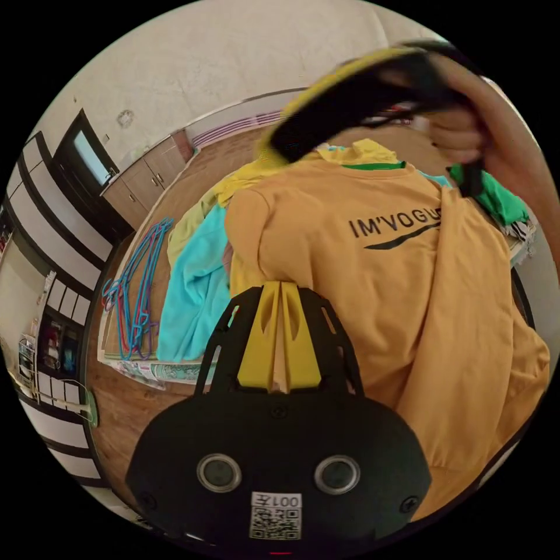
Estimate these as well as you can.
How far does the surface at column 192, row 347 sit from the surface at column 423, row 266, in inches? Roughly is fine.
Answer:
14 inches
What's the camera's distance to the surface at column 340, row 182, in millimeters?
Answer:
269 millimeters
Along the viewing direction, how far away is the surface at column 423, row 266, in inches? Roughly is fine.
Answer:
7 inches
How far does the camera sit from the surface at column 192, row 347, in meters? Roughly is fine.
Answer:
0.22 meters
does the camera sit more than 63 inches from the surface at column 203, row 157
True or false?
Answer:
false
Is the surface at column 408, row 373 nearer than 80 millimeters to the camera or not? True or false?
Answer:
false
